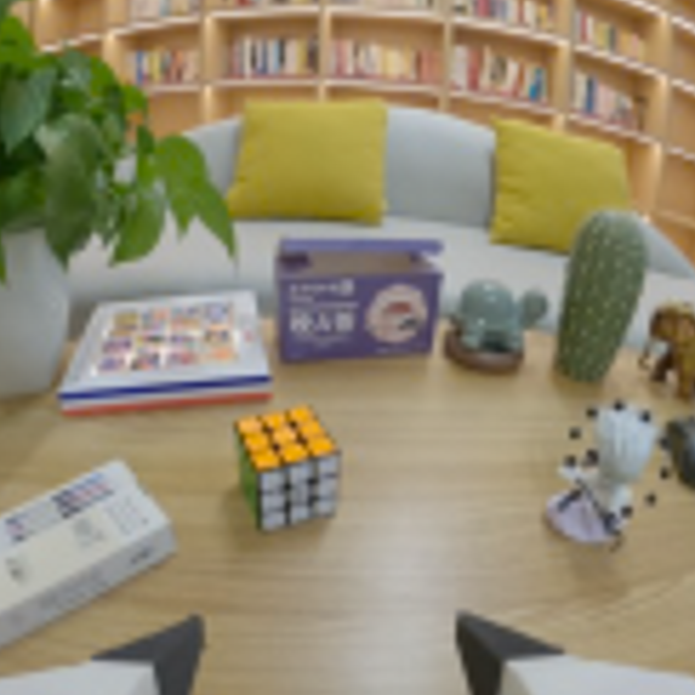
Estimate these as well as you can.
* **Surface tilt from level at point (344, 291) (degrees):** 89
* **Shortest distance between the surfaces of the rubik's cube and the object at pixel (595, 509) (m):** 0.14
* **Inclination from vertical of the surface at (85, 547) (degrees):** 90
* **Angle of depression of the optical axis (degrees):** 28
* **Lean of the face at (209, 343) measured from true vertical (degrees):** 88
